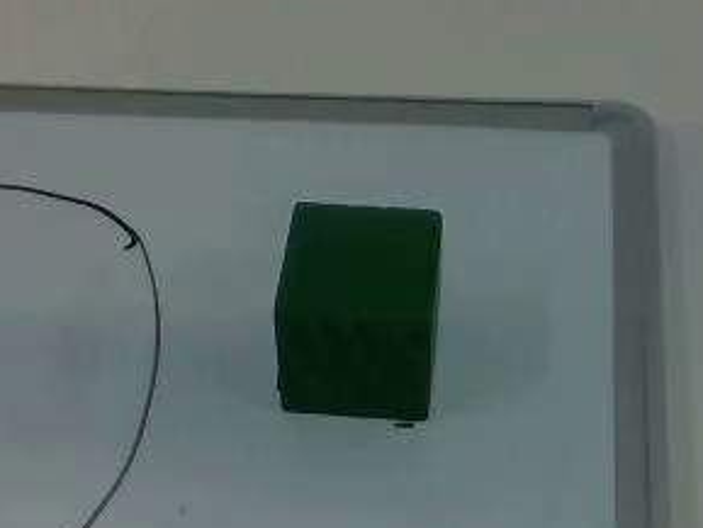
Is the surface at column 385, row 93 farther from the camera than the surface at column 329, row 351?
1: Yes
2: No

1

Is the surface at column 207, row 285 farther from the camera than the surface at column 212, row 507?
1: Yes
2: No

1

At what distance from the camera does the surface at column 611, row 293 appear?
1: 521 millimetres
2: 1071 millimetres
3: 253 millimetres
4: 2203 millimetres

1

